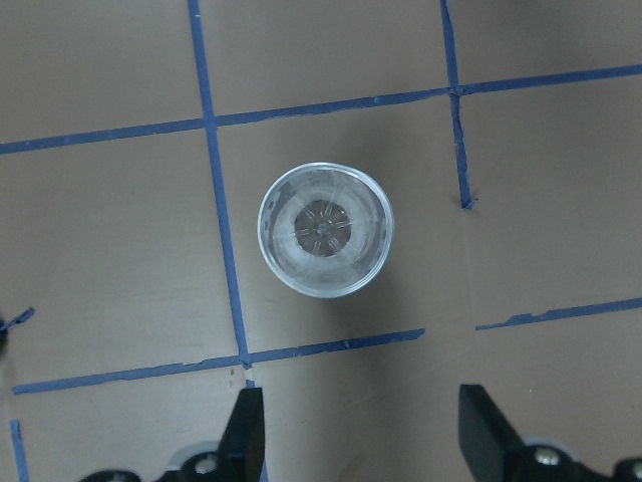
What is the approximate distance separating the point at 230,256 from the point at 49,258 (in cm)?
17.8

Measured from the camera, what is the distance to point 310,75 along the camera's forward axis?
45.9cm

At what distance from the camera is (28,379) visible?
0.463 meters

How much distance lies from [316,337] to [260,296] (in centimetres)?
7.1

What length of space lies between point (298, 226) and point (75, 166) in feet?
0.743

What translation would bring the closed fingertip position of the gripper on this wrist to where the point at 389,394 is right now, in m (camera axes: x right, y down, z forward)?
(0.054, 0.099, 0.316)

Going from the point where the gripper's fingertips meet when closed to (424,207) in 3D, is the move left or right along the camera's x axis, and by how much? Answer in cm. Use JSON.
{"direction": "right", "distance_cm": 8.9}

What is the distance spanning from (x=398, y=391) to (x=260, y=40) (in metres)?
0.378

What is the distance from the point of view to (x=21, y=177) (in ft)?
1.490

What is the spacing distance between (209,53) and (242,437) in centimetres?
41.8

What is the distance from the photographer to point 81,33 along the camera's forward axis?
0.450m

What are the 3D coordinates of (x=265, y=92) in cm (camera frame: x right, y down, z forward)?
(-5.9, -14.5, 45.8)

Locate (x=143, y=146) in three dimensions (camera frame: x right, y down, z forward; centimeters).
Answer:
(-17.9, -9.3, 45.7)

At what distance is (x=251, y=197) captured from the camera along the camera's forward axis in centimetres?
46.3

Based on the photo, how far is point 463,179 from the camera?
0.469 meters

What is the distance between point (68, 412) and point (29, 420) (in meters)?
0.040

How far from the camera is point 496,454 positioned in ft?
0.389

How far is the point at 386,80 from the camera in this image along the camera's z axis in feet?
1.514

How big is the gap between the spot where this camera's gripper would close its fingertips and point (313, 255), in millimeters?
308

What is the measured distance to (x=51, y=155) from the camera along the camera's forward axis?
0.454 meters

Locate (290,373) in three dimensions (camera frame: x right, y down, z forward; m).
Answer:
(-0.036, 0.135, 0.472)

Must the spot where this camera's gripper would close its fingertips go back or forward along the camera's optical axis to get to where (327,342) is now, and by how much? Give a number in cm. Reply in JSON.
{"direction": "forward", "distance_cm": 31.2}
